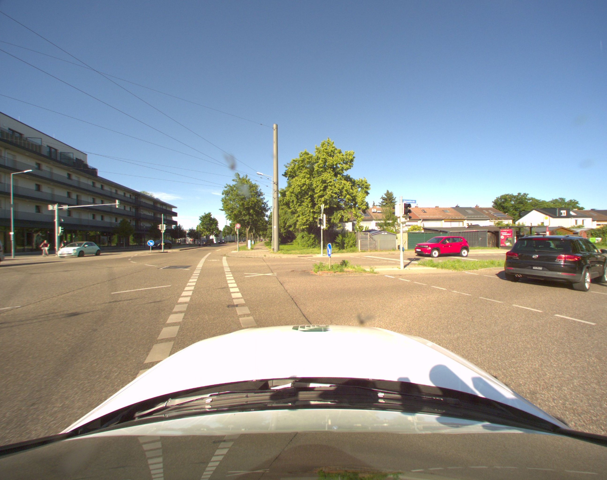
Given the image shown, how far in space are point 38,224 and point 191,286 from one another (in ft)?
124

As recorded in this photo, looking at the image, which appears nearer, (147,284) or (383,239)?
(147,284)

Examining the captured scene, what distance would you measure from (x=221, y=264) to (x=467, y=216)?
52.3m

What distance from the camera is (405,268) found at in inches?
423

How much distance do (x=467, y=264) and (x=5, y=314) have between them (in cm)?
1576

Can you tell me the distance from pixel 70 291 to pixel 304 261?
10.5 metres

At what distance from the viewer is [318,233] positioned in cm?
3148

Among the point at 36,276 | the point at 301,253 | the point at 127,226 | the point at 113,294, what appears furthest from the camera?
the point at 127,226

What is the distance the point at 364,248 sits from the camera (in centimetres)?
2158

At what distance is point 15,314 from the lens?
4.47 meters

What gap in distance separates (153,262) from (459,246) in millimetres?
21492

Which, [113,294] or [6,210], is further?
[6,210]

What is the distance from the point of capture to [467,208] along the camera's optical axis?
170ft

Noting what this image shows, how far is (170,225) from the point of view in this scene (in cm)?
7638

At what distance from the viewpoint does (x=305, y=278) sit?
8.68 metres

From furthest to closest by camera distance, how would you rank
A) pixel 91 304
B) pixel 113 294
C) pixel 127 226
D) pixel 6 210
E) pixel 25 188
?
pixel 127 226, pixel 25 188, pixel 6 210, pixel 113 294, pixel 91 304

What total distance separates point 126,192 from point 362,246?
55.8 m

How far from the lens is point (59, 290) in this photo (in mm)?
6571

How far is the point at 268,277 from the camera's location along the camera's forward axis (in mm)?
8915

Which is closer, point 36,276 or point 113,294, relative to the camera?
point 113,294

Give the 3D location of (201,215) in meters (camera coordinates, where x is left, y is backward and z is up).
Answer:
(32.41, -69.08, 6.82)

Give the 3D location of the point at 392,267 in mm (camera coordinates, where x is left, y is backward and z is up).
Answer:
(-4194, -11185, -1412)

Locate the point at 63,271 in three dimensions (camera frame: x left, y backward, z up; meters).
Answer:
(10.79, -10.04, -1.43)
